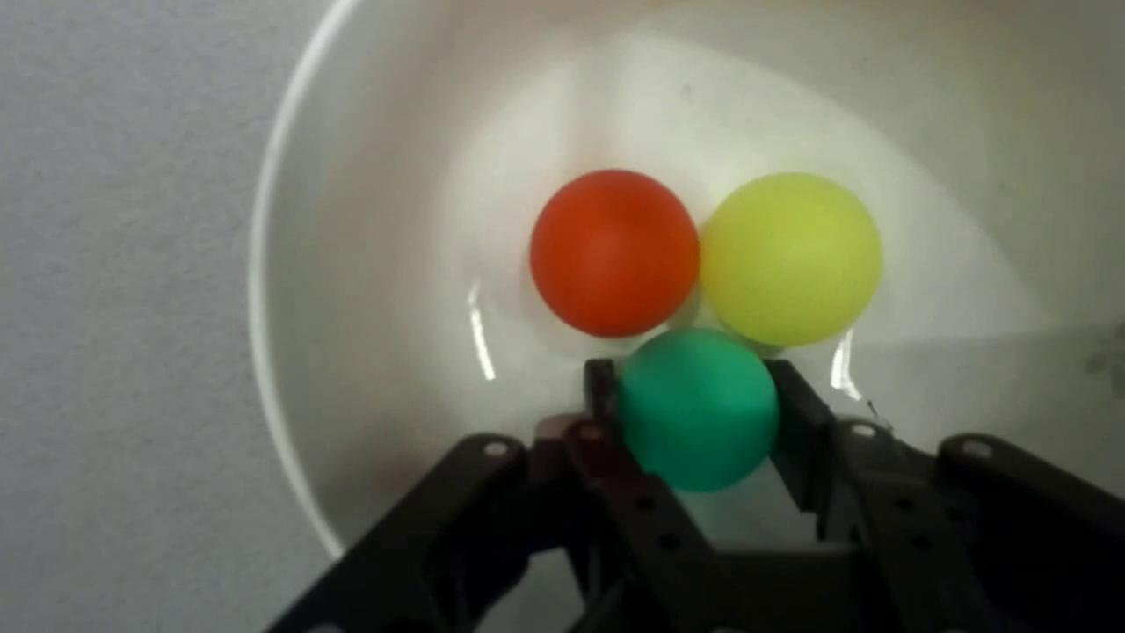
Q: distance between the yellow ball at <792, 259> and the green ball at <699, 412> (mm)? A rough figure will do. Approx. 39 mm
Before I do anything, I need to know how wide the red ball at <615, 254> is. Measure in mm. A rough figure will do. Approx. 40 mm
